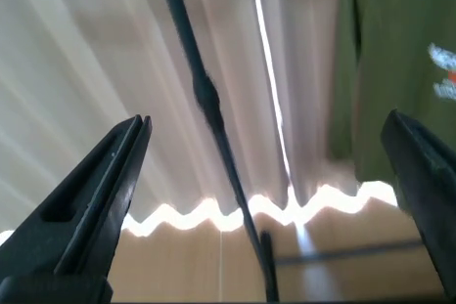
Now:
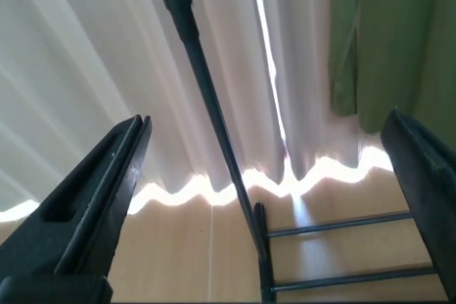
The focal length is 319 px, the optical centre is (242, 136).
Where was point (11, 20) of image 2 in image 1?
[48, 77]
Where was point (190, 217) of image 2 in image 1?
[200, 241]
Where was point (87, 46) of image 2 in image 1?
[115, 99]
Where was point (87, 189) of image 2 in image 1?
on the gripper
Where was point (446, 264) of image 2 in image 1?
on the gripper
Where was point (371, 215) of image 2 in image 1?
[368, 242]
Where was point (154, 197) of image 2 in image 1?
[165, 220]
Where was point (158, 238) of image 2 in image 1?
[170, 261]
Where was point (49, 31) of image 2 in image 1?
[82, 87]
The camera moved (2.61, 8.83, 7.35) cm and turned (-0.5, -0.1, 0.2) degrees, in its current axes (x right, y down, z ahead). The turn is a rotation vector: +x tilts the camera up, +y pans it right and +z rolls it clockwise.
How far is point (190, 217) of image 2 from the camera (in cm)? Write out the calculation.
Same point in image 1: (200, 241)
Lens distortion: small
Corrected for the turn = (200, 241) rotated by (0.5, 0.1, -0.2) degrees = (201, 238)
Shift in y = 238 - 217 = 21 px
Pixels from centre = 238 - 136 = 102 px
Depth = (focal length * move down - pixels from centre * move ahead) / shift = (319 * 8.83 - 102 * 7.35) / 21 = (2816.77 - 749.7) / 21 = 2067.07 / 21 = 98.4 cm
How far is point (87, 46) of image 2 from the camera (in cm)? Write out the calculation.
Same point in image 1: (115, 99)
Lens distortion: small
Corrected for the turn = (115, 99) rotated by (0.5, 0.1, -0.2) degrees = (115, 97)
Shift in y = 97 - 46 = 51 px
Pixels from centre = 97 - 136 = -39 px
Depth = (focal length * move down - pixels from centre * move ahead) / shift = (319 * 8.83 - (-39) * 7.35) / 51 = (2816.77 - (-286.65)) / 51 = 3103.42 / 51 = 60.9 cm
